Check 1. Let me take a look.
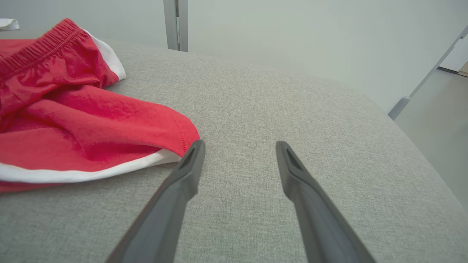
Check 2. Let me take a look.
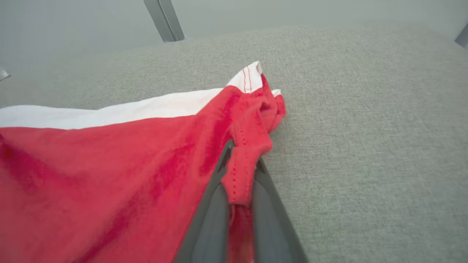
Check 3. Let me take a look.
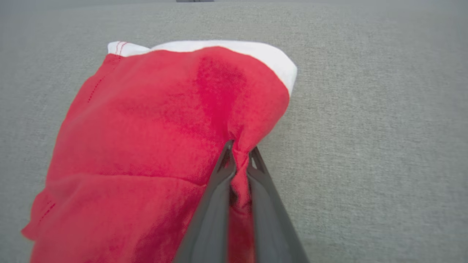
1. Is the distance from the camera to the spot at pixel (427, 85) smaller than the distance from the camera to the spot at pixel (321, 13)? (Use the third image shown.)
Yep.
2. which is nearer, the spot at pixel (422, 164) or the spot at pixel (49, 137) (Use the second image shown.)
The spot at pixel (422, 164).
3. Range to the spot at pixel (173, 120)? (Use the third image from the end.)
6.8 inches.
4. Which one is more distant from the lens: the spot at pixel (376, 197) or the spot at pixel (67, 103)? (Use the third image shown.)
The spot at pixel (67, 103).
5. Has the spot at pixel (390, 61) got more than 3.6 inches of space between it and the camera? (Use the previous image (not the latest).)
Yep.
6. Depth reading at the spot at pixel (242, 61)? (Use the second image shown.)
9.0 inches.
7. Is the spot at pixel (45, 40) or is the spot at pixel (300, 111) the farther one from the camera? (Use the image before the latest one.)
The spot at pixel (45, 40).
